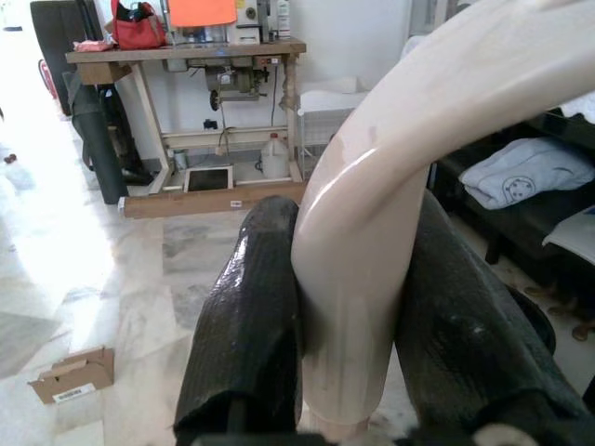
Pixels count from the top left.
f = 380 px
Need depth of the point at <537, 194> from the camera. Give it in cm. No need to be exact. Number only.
87
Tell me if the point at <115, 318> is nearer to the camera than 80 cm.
no
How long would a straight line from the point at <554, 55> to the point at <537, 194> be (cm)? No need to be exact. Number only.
95
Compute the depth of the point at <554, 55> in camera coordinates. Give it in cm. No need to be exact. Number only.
7
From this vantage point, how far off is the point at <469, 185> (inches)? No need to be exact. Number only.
37
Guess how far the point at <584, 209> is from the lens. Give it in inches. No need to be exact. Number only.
31
